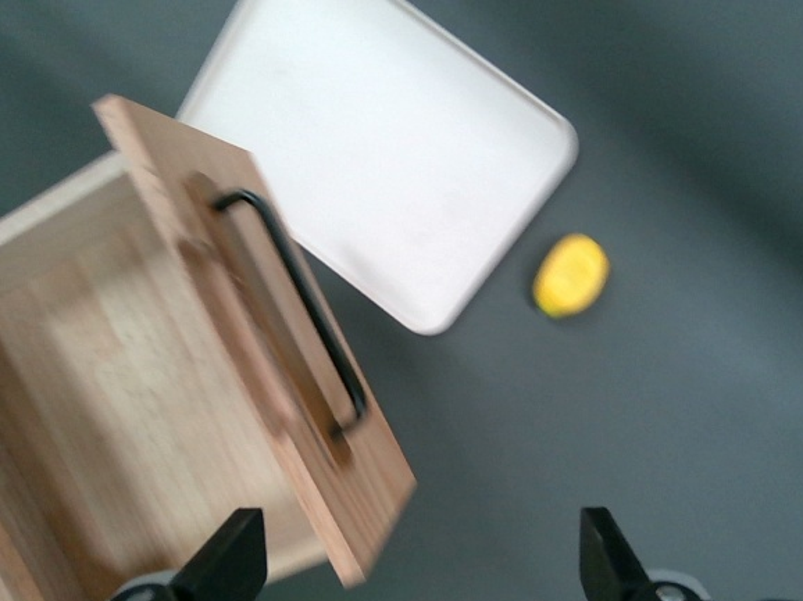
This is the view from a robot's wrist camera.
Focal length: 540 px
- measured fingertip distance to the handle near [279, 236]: 182mm
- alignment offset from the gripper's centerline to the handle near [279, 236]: 81mm to the left, then 88mm up
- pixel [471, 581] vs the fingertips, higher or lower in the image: lower
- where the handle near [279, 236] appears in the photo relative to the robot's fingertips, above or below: above
